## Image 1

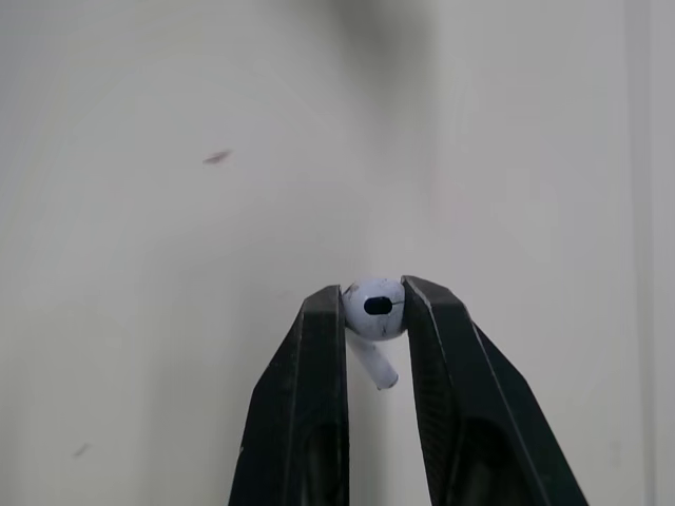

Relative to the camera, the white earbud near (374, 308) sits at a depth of 9.2 centimetres.
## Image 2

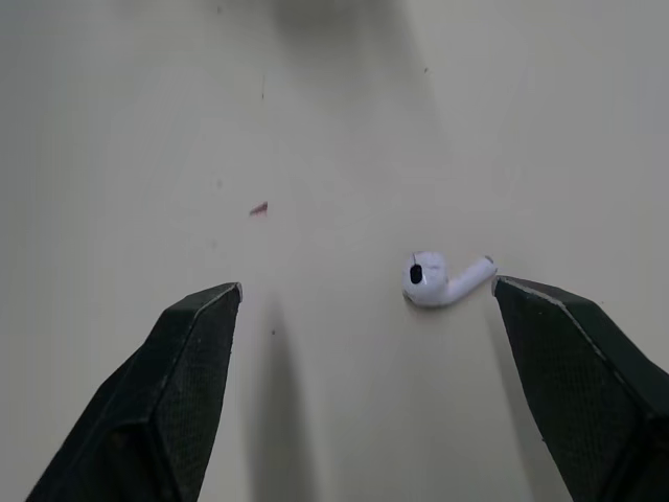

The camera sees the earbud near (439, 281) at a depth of 12.5 centimetres.
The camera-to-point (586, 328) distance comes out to 6.8 centimetres.
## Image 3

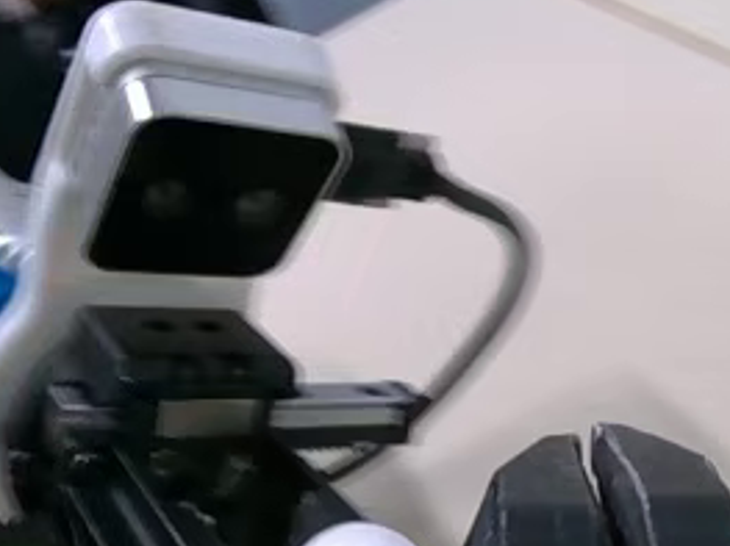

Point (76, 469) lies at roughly 20.7 centimetres from the camera.
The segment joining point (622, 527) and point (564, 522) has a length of 0.4 centimetres.
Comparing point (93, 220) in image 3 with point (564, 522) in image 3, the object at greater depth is point (93, 220) in image 3.
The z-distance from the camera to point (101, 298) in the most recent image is 22.4 centimetres.
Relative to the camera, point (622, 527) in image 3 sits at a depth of 7.2 centimetres.
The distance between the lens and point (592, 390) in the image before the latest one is 6.5 centimetres.
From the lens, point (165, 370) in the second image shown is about 6.3 centimetres away.
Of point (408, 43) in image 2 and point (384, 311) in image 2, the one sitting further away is point (408, 43) in image 2.
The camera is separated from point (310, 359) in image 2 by 12.7 centimetres.
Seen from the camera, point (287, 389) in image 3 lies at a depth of 22.3 centimetres.
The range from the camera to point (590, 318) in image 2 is 7.1 centimetres.
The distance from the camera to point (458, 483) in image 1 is 6.5 centimetres.
